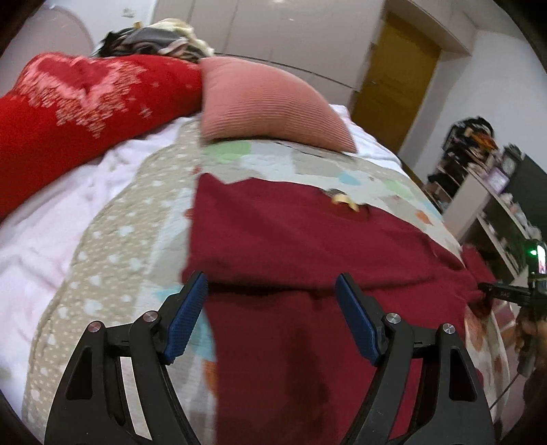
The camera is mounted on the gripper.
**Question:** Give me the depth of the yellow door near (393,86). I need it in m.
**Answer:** 2.074 m

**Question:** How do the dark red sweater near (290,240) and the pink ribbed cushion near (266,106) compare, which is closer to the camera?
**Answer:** The dark red sweater

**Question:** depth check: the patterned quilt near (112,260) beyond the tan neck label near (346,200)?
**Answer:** No

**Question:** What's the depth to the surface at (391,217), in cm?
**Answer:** 34.7 cm

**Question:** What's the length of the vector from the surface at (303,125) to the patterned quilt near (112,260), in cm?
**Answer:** 45.9 cm

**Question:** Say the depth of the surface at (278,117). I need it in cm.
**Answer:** 41.6 cm

